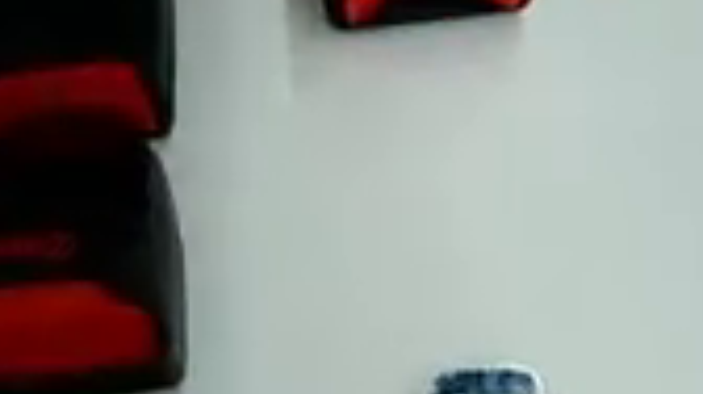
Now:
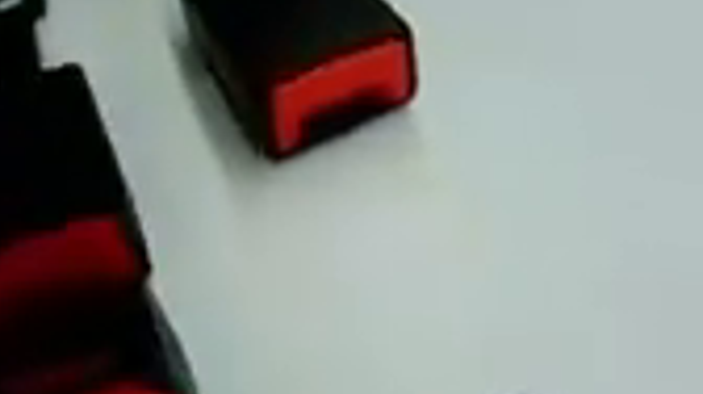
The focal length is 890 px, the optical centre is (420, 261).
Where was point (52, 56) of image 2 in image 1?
out of view
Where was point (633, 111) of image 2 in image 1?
out of view
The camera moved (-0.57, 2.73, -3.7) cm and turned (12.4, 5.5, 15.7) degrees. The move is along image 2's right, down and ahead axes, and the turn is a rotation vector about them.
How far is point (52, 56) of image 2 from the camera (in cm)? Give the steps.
Match in image 1: out of view, so can't triangulate
Depth by eye ~ 29.0 cm
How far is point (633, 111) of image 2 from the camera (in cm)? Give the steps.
Match in image 1: out of view, so can't triangulate
Depth by eye ~ 27.9 cm
